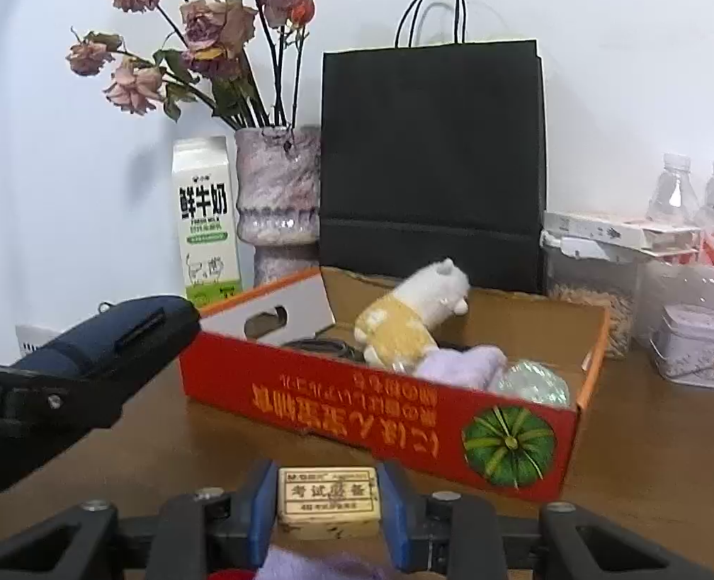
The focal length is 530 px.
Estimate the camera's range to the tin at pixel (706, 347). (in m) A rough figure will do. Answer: 0.44 m
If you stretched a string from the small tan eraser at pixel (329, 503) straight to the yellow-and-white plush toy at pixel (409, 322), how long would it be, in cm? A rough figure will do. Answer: 35 cm
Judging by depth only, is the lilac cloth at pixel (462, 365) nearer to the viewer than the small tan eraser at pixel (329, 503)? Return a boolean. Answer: false
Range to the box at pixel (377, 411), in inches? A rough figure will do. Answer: 13 in
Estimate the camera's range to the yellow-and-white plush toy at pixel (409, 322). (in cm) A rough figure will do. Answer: 46 cm
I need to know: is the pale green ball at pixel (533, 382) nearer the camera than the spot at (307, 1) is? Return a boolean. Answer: true
